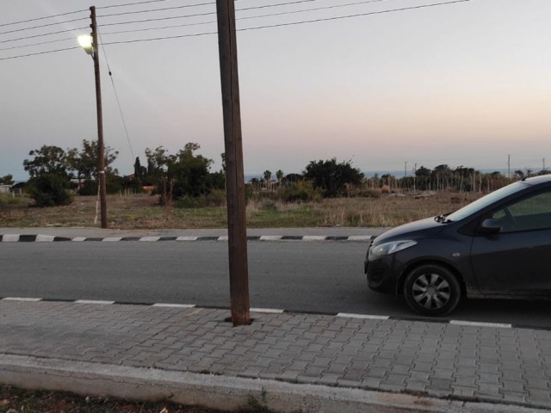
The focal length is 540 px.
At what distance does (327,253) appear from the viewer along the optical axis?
10953mm

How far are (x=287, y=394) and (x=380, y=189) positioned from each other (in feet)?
110

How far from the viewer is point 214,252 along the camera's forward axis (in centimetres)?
1166

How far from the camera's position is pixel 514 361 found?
13.8 ft

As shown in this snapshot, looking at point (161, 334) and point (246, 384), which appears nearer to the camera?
point (246, 384)

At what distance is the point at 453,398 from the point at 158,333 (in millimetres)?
2874

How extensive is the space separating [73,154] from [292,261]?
7006cm

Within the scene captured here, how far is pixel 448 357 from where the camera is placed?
14.1 ft

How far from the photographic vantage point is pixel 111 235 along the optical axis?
50.8ft

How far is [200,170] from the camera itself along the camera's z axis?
3225cm

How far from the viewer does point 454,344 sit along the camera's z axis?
183 inches

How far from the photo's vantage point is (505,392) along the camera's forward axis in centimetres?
359

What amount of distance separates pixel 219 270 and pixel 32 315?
371 centimetres

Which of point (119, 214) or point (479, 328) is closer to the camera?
point (479, 328)

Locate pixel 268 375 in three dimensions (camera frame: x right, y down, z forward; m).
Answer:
(-0.05, 1.25, 3.96)

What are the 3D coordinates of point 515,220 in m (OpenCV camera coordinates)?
(2.59, 0.15, 5.81)

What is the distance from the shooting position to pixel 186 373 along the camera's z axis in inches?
159

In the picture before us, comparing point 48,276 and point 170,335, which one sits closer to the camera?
point 170,335

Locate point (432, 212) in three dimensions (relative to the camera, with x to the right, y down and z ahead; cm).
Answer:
(521, 21, 1781)

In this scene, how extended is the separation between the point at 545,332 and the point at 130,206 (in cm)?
2653

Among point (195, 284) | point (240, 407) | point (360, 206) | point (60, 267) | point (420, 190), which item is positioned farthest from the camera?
point (420, 190)

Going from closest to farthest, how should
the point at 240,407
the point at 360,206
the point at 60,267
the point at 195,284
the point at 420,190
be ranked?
the point at 240,407, the point at 195,284, the point at 60,267, the point at 360,206, the point at 420,190

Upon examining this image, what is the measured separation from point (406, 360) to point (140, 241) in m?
10.9
